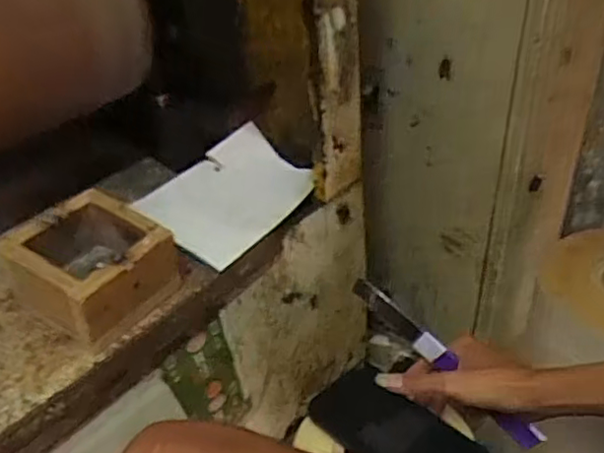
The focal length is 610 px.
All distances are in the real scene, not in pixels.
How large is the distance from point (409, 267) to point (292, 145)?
0.337m

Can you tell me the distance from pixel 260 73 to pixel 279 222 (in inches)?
7.68

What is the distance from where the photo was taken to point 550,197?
3.379ft

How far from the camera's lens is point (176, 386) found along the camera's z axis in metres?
0.680

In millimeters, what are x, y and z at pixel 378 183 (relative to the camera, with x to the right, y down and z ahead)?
(133, -71, 1064)

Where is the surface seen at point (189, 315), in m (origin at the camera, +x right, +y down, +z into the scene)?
(-0.120, 0.097, 0.654)

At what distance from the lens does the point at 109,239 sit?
0.671 m

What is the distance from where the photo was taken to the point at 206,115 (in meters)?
0.884

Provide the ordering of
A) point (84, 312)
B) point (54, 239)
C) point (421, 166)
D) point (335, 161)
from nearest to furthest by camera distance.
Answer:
point (84, 312) → point (54, 239) → point (335, 161) → point (421, 166)

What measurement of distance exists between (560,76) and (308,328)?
0.500 meters

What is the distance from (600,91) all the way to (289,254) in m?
0.561

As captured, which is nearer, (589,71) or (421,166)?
(589,71)

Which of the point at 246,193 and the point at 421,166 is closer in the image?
the point at 246,193

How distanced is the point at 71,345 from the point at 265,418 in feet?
1.081

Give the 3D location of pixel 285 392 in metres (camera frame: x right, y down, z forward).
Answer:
(-0.024, 0.238, 0.856)

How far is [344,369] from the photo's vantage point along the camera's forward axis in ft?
3.137

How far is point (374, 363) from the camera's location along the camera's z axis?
1.128 meters

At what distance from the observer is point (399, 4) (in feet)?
3.139

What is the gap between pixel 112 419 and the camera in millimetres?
627

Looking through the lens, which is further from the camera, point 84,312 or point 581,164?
point 581,164

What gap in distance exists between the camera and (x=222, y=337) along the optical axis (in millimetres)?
718

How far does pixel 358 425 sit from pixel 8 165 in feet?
1.733

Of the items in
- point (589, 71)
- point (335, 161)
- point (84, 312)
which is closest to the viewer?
point (84, 312)
